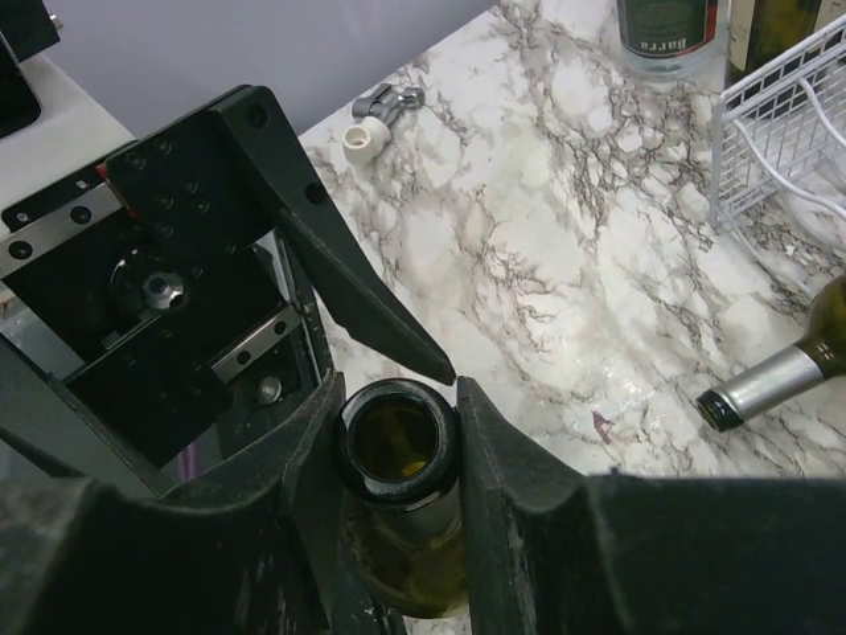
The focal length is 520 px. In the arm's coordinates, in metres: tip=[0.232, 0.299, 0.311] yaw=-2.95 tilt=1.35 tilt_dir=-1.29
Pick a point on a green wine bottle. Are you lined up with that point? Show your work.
Green wine bottle: pixel (398, 455)
Spot straight below the gripper: (574, 505)
Offset right in the picture: about 0.004 m
Offset up in the picture: about -0.021 m (measured in the arm's xy plane; from this camera angle, the point appears above the landing spot)
Picture right, in the arm's axes = (cos(yaw), sin(yaw)) = (cos(-2.95), sin(-2.95)) = (-0.982, -0.190)
Picture up, in the arm's axes = (-sin(yaw), cos(yaw)) = (0.190, -0.982)
Move = offset right * picture right + offset up * picture up = 0.004 * (-0.982, -0.190) + (-0.021) * (0.190, -0.982) = (-0.008, 0.020) m
New position = tip + move = (0.232, 0.299) + (-0.008, 0.020) = (0.224, 0.319) m
Length of the move = sqrt((-0.008)^2 + 0.020^2) = 0.022 m
Lined up (within 0.02 m)? 0.022 >= 0.02, so no
